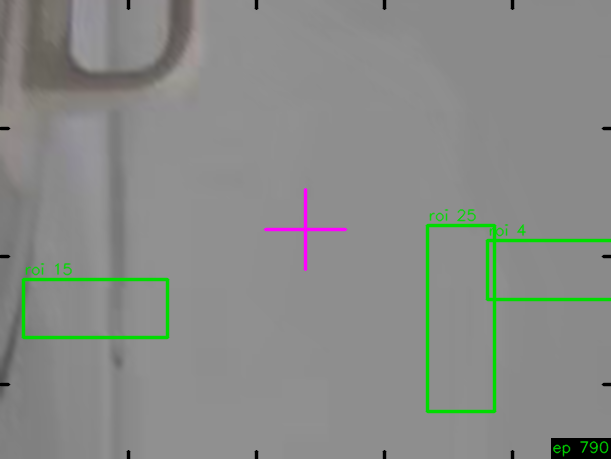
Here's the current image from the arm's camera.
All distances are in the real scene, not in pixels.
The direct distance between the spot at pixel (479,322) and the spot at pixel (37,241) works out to 29.6 centimetres.
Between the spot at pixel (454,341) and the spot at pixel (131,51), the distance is 27.3 centimetres.
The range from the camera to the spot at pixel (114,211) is 56.5 centimetres.
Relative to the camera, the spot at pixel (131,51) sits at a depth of 57.7 centimetres.
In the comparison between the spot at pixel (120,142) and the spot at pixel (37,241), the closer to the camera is the spot at pixel (37,241).
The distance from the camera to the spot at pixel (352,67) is 58.5 centimetres.
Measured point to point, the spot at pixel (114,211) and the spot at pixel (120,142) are 4.5 centimetres apart.
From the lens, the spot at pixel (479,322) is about 57.7 centimetres away.
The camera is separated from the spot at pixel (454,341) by 57.6 centimetres.
